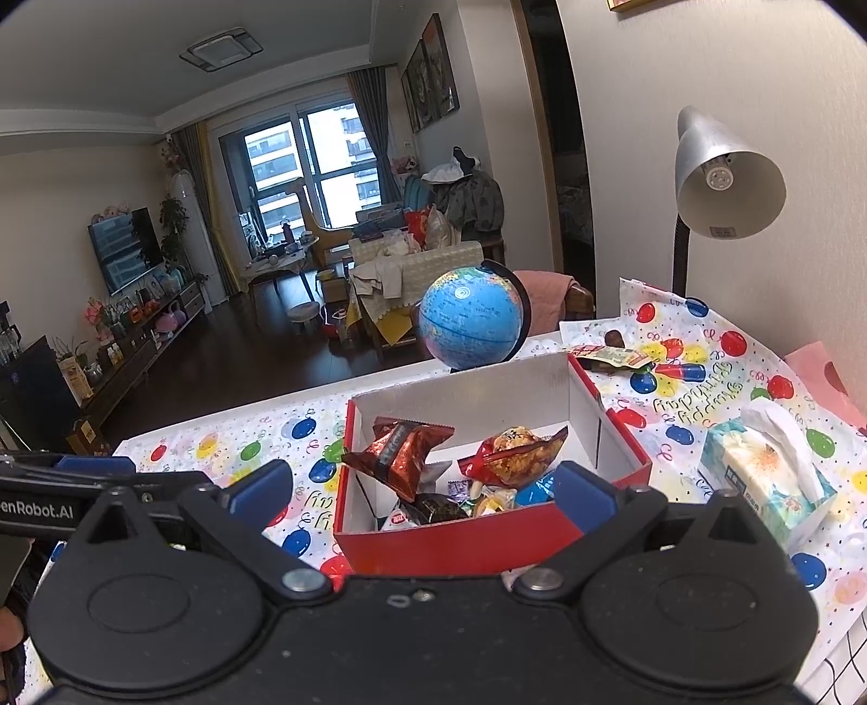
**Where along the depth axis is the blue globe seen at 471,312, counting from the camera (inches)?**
18.8 inches

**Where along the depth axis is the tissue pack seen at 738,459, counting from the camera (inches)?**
12.2 inches

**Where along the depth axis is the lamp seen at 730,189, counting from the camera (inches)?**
12.9 inches

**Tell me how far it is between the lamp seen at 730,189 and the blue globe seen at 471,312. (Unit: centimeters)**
35.6 centimeters

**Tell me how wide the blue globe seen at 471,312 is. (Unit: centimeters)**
13.4 centimeters

